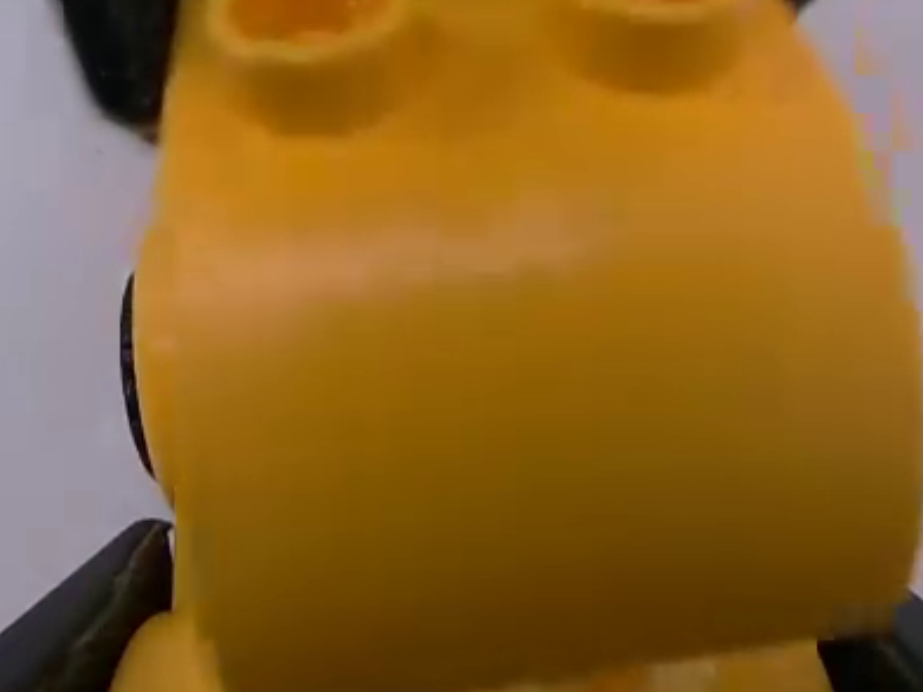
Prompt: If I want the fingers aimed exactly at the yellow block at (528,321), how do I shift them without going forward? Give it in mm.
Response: Right: 2 millimetres, then up: 52 millimetres

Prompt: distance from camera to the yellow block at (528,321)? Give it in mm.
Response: About 40 millimetres

